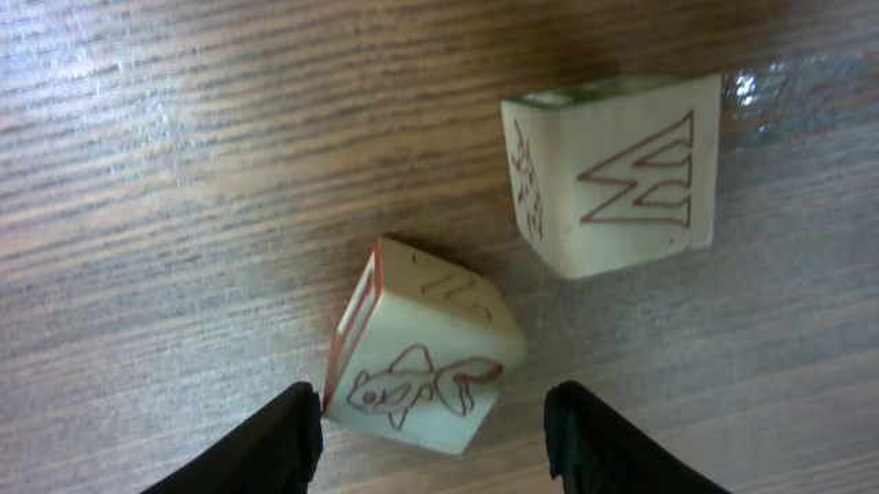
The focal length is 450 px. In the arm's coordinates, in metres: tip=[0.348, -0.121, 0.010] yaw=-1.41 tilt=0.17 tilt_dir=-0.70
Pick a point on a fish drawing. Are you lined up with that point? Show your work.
Fish drawing: at (386, 393)
Going straight down, the gripper lands at: (436, 405)
Offset right in the picture ≈ -0.011 m
Offset up in the picture ≈ 0.010 m
Picture right, in the arm's axes = (cos(yaw), sin(yaw)) = (cos(-1.41), sin(-1.41)) = (0.160, -0.987)
Picture up, in the arm's axes = (-sin(yaw), cos(yaw)) = (0.987, 0.160)
Move = offset right × picture right + offset up × picture up = -0.011 × (0.160, -0.987) + 0.010 × (0.987, 0.160) = (0.008, 0.012) m
New position = tip + move = (0.348, -0.121) + (0.008, 0.012) = (0.356, -0.109) m
Distance to move = √(0.008² + 0.012²) = 0.014 m
Lined up (within 0.02 m)? 0.014 < 0.02, so yes
